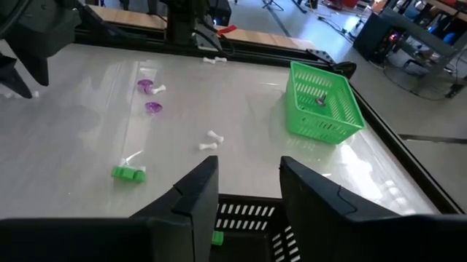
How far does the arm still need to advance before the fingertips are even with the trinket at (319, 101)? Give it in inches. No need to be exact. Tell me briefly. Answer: Around 14 inches to go.
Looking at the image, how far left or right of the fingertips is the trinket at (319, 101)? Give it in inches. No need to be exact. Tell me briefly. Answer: 6 inches to the right.
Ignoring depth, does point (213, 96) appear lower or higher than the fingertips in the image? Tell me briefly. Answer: Point (213, 96) is higher in the image.
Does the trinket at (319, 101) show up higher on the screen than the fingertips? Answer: Yes.
